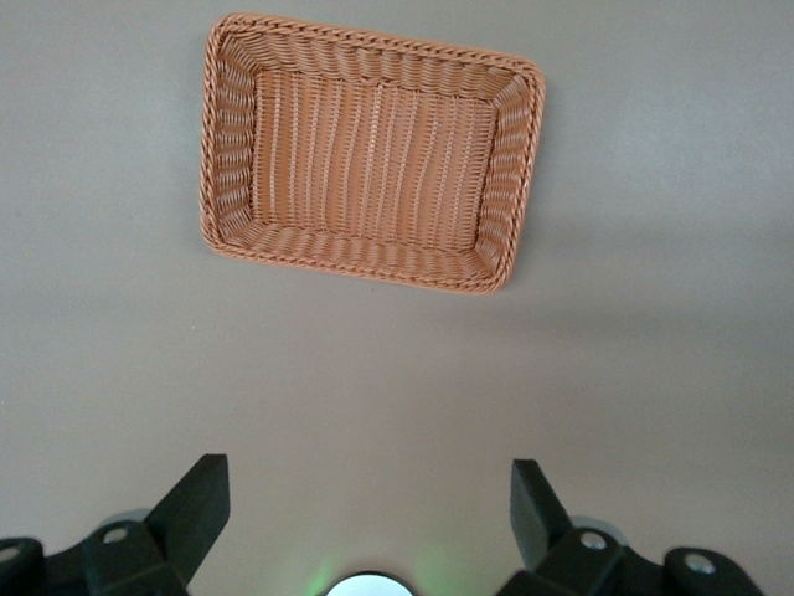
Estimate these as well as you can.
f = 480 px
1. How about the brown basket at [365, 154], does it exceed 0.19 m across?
yes
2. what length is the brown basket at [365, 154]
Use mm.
343 mm
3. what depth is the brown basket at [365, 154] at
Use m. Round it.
0.55 m
